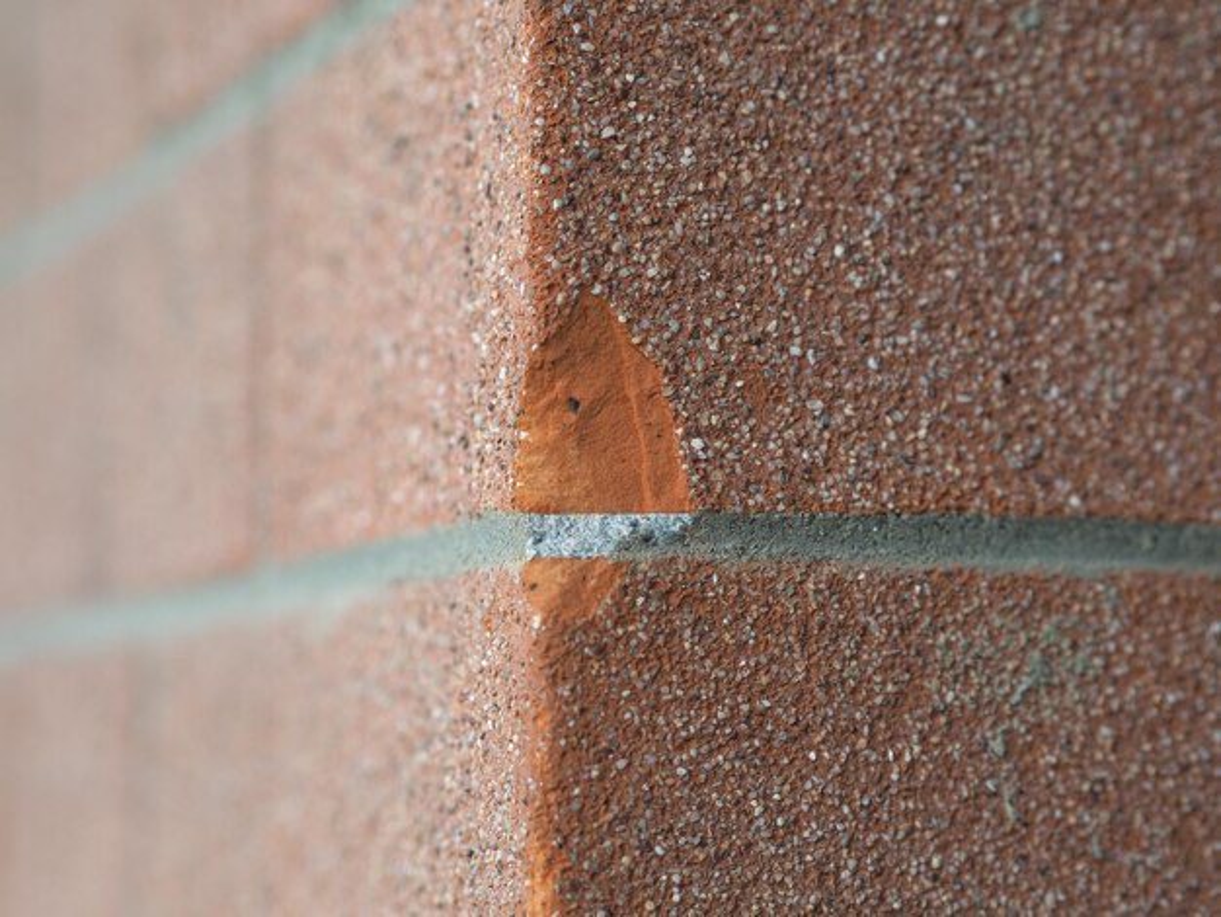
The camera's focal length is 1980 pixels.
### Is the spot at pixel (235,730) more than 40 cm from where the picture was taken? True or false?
false

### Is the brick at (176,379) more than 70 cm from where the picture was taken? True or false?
false

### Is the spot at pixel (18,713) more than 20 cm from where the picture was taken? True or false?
true

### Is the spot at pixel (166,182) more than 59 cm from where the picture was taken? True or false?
false

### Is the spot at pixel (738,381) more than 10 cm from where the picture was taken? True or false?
true

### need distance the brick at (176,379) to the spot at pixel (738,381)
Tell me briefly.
Straight line: 13 cm.

